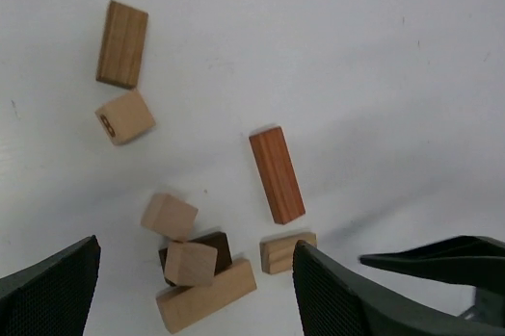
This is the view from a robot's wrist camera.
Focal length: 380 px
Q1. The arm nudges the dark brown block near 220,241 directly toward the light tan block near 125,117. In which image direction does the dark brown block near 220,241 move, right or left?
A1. left

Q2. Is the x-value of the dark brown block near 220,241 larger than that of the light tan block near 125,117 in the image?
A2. yes

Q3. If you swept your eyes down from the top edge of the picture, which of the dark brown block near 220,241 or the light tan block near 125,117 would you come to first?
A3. the light tan block

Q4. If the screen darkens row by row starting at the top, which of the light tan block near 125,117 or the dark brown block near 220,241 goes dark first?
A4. the light tan block

